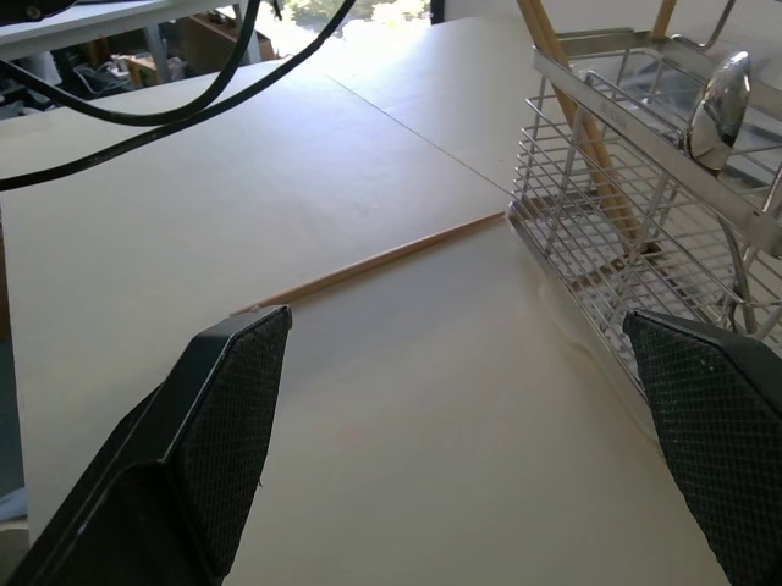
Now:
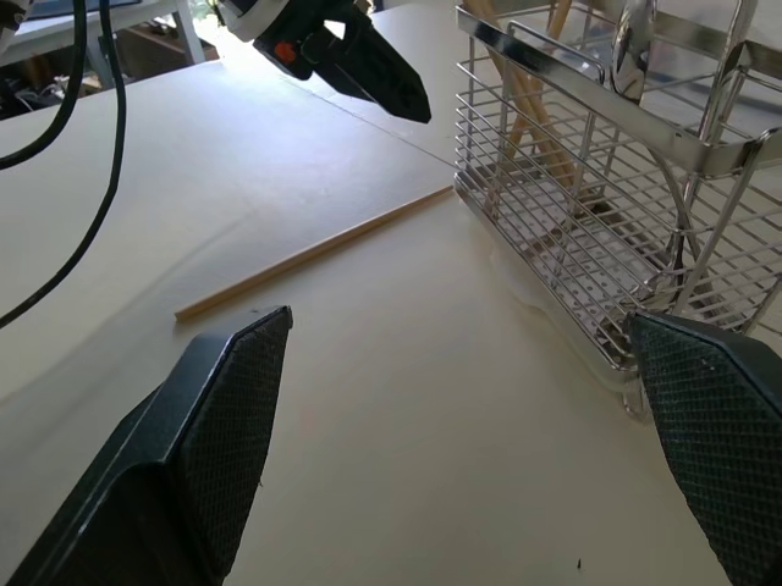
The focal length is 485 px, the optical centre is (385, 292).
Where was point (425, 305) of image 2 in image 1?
[472, 332]
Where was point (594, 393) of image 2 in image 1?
[634, 439]
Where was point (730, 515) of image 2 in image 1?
on the gripper
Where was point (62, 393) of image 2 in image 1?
[123, 381]
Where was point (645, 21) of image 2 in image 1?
[737, 96]
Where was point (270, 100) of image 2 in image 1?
[328, 106]
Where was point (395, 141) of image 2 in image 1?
[449, 160]
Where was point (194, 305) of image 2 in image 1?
[250, 308]
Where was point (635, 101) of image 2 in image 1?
[715, 172]
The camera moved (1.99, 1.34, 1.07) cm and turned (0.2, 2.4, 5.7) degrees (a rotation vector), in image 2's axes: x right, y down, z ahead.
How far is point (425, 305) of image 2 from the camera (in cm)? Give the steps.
Same point in image 1: (472, 332)
Lens distortion: small
With the camera's turn undone = (472, 332) rotated by (-0.2, -2.4, -5.7) degrees = (455, 326)
Disparity in x = 455 - 425 = 30 px
Pixels from centre = 455 - 385 = 70 px
Depth = (focal length * move right - pixels from centre * move ahead) / disparity = (485 * 1.99 - 70 * 1.07) / 30 = (965.15 - 74.9) / 30 = 890.25 / 30 = 29.7 cm
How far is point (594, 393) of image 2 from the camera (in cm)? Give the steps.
Same point in image 1: (634, 439)
Lens distortion: small
With the camera's turn undone = (634, 439) rotated by (-0.2, -2.4, -5.7) degrees = (622, 414)
Disparity in x = 622 - 594 = 28 px
Pixels from centre = 622 - 385 = 237 px
Depth = (focal length * move right - pixels from centre * move ahead) / disparity = (485 * 1.99 - 237 * 1.07) / 28 = (965.15 - 253.59) / 28 = 711.56 / 28 = 25.4 cm
